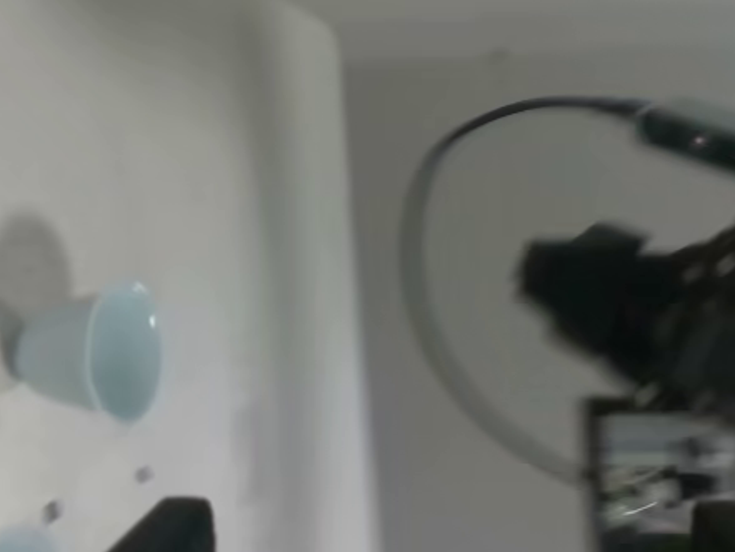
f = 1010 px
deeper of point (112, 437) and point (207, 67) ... point (207, 67)
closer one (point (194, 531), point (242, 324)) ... point (194, 531)
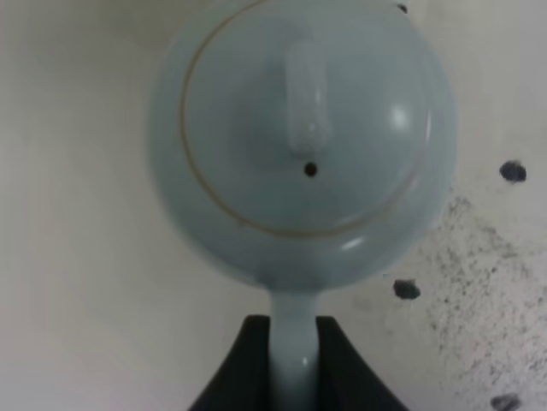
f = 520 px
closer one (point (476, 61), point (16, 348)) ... point (476, 61)
